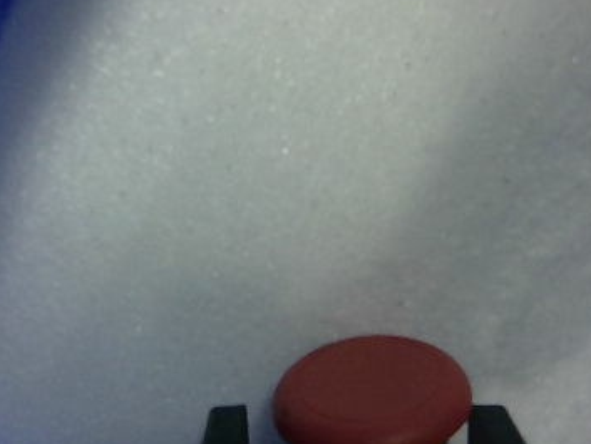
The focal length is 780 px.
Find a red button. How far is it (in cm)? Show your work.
Location: (370, 402)
Edge pixels: (275, 403), (471, 403)
Size in the image = 471 − 275 = 196 px
Real size ≈ 3.6 cm
Distance = focal length × real size ÷ size in the image = 780 × 3.6 ÷ 196 = 14.3 cm
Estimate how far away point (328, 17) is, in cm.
15.2
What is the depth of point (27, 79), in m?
0.154
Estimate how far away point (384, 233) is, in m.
0.165
